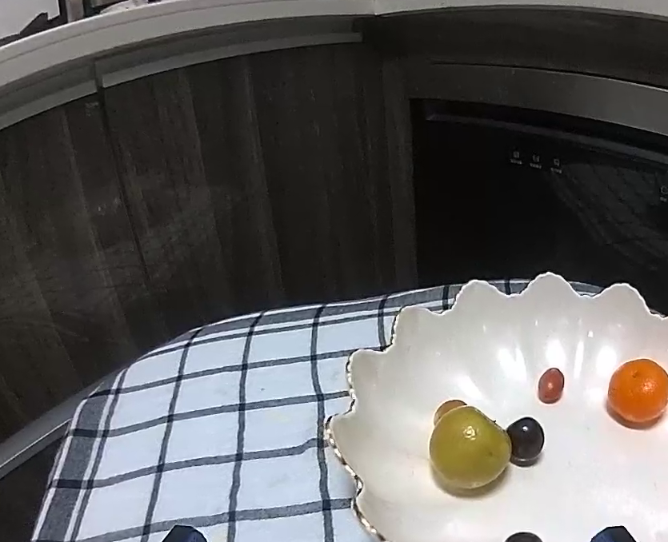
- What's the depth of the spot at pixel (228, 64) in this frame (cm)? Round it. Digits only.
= 54
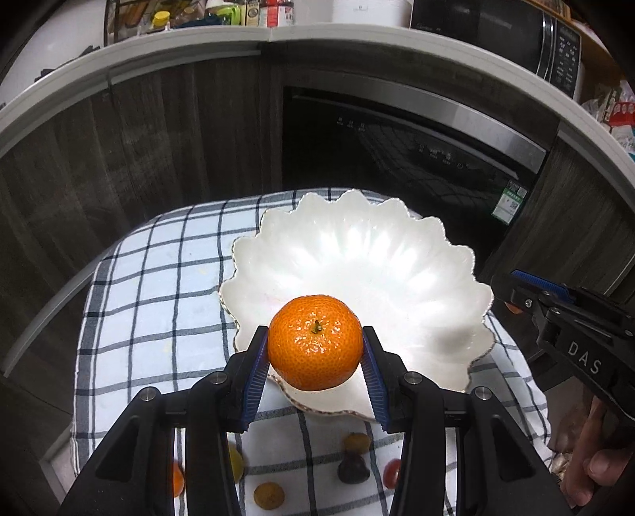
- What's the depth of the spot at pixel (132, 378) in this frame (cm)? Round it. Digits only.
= 19
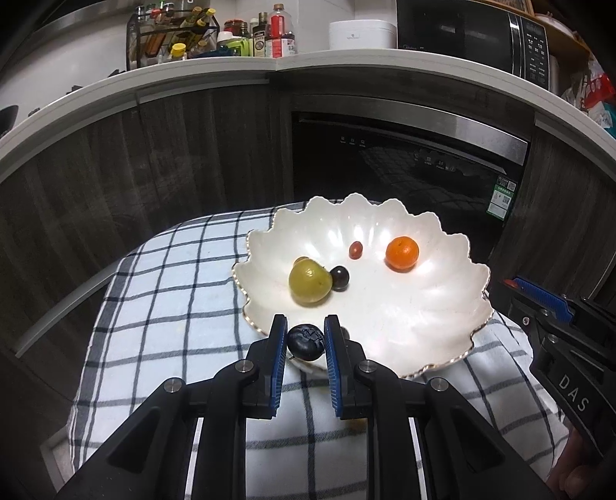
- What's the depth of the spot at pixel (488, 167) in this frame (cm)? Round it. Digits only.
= 33
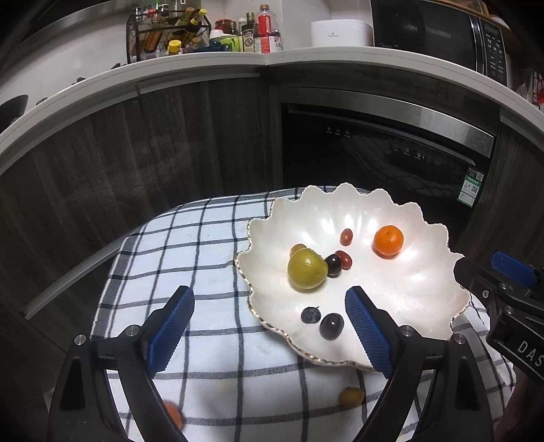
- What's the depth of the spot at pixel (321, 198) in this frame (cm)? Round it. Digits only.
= 33
